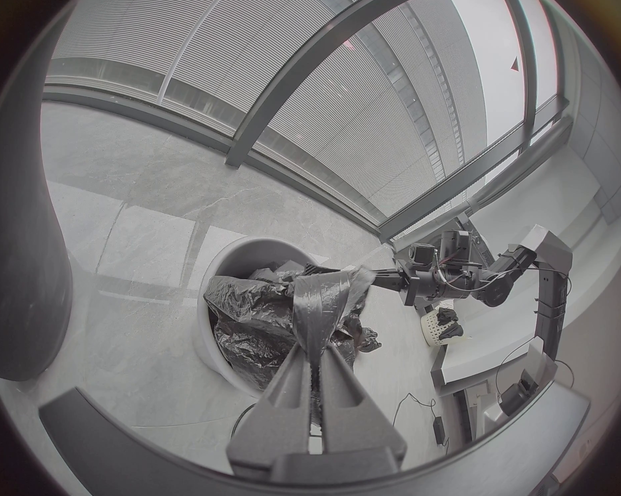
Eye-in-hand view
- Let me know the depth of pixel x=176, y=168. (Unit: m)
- About 0.468 m
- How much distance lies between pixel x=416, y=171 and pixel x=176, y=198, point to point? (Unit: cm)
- About 138.3 cm
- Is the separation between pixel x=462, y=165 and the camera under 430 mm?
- Nope
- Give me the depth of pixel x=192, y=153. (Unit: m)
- About 0.547 m
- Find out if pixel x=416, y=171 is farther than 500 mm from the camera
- Yep
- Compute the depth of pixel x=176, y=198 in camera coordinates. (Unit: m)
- About 0.427 m
